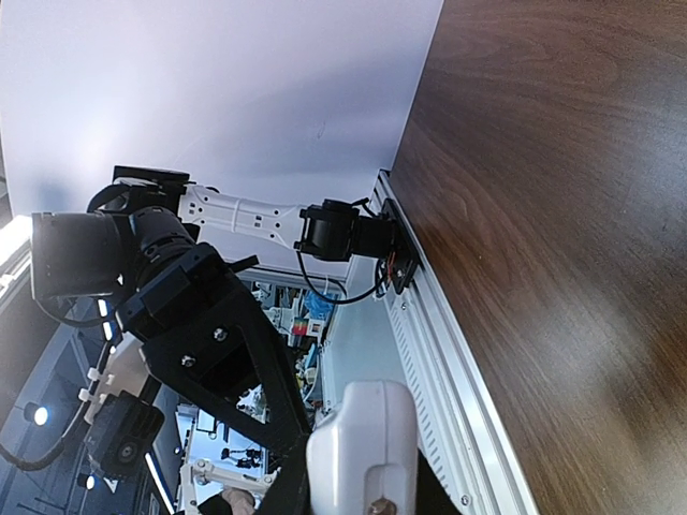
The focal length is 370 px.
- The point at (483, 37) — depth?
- 373 millimeters.
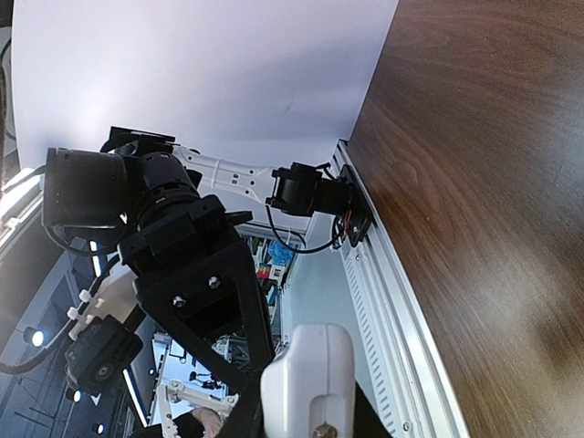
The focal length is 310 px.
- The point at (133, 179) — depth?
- 213 millimeters.
